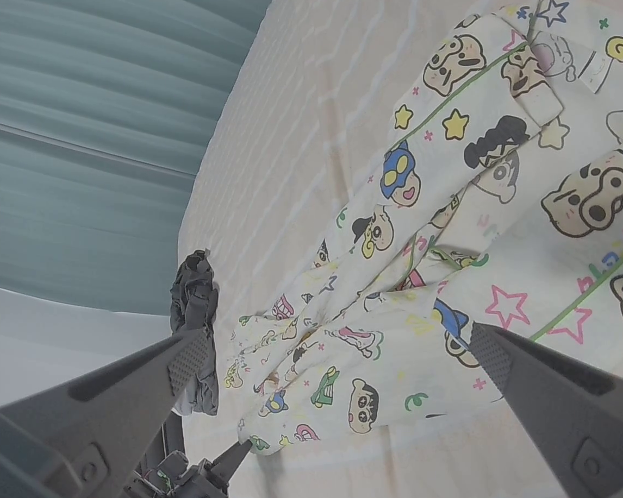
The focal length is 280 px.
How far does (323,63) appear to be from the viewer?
15.01 inches

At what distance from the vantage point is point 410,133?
0.206 metres

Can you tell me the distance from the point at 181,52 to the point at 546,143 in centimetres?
164.4

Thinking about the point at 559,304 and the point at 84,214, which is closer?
the point at 559,304

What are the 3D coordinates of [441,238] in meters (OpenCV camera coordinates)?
(0.101, -0.006, 0.206)

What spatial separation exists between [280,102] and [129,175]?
1.502 m

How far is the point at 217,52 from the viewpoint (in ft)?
4.063

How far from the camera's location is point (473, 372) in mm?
171

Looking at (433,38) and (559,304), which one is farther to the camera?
(433,38)

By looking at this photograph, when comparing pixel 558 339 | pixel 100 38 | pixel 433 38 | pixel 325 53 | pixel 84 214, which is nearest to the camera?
pixel 558 339

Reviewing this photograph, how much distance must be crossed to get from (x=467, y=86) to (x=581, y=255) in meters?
0.137

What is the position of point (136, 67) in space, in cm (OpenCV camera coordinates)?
(-95.7, -91.0, 115.3)

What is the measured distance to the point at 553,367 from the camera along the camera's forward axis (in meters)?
0.055

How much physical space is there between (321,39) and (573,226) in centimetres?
46.4

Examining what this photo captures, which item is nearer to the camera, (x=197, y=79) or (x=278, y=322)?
(x=278, y=322)

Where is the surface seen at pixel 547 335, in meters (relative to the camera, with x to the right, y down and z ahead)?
(0.120, 0.051, 0.118)

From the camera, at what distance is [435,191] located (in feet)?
0.631

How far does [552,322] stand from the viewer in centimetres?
11.7

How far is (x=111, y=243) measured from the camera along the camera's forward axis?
6.161ft

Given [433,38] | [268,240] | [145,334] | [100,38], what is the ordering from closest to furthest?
[433,38], [268,240], [100,38], [145,334]

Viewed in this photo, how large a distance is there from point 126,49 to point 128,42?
4.0cm

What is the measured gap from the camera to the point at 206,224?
101.1 cm

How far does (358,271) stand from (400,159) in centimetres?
10.4
